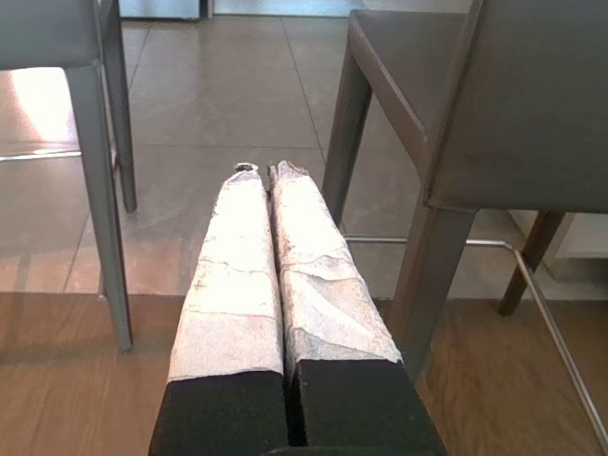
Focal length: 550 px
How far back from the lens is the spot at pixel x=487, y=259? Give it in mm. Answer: Somewhere near 1233 millimetres.
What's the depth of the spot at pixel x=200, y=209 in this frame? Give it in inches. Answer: Estimated at 50.3 inches.
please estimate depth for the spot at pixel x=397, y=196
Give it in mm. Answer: 1400 millimetres or so.
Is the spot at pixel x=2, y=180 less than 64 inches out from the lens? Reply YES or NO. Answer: YES.
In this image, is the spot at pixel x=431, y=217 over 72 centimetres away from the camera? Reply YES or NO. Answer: NO.
